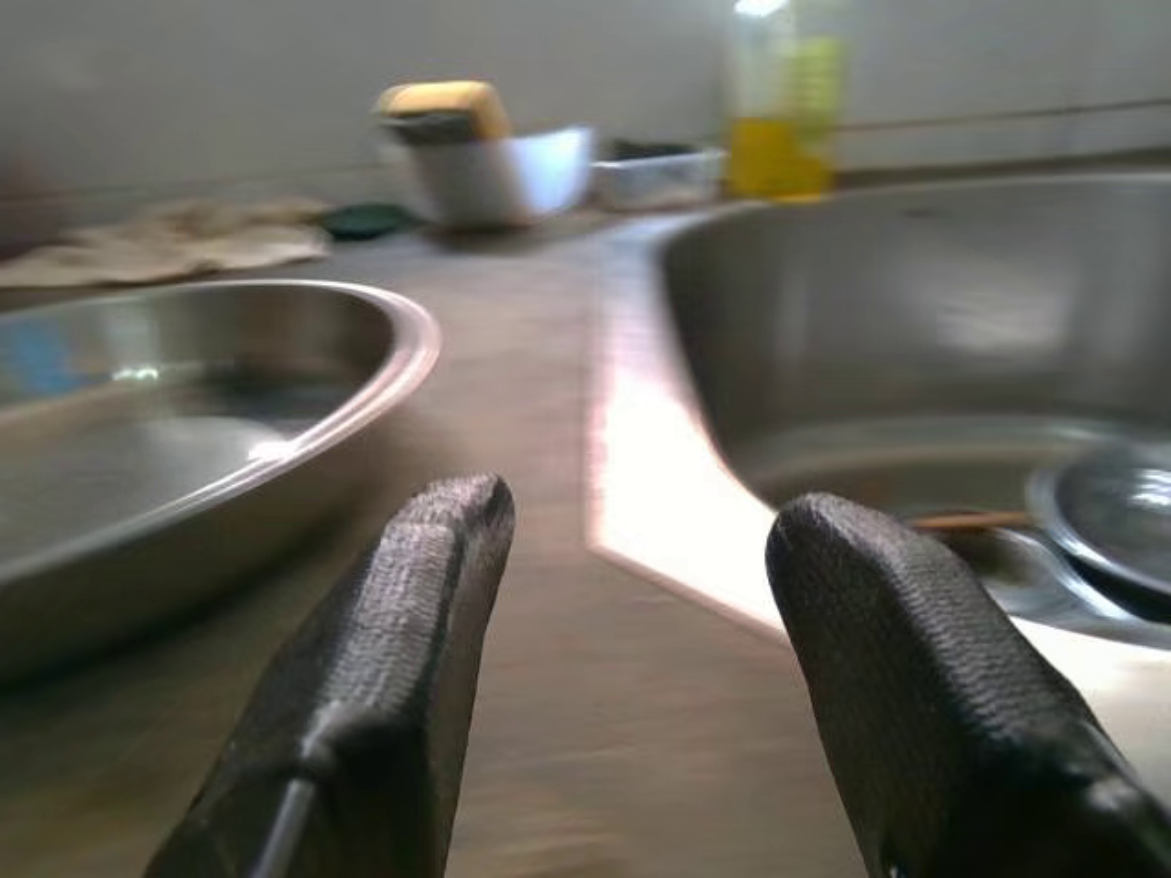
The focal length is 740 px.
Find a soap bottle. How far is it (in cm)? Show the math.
Location: (782, 64)
Edges: (729, 98), (839, 100)
Size in the image = √((839 − 729)² + (100 − 98)²) = 110 px
Actual size ≈ 7.3 cm
Depth = focal length × actual size / size in the image = 740 × 7.3 / 110 = 49.1 cm
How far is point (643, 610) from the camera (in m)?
0.140
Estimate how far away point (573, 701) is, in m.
0.121
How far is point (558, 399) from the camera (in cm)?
23.6
